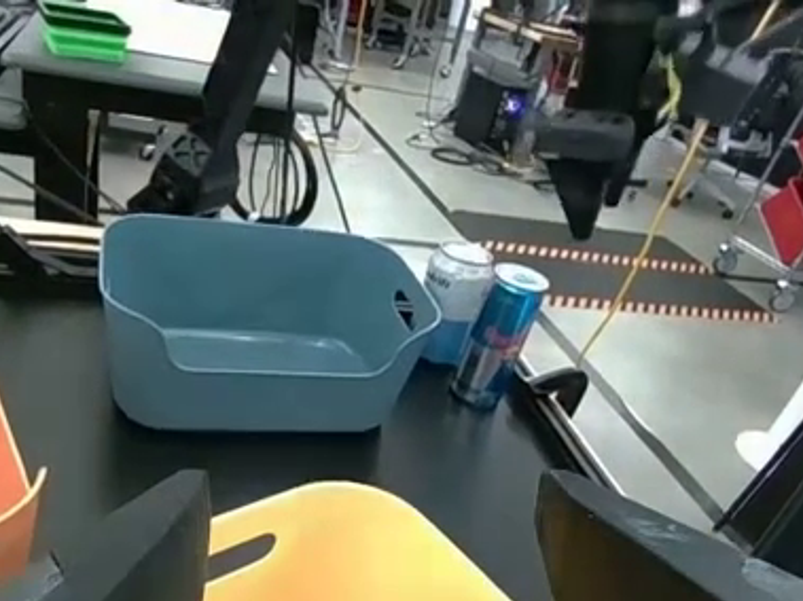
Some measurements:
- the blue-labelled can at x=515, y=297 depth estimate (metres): 0.63
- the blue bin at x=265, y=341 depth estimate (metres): 0.71
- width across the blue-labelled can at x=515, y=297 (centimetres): 5
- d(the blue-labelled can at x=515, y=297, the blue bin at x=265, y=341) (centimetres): 25
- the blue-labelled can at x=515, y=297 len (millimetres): 144
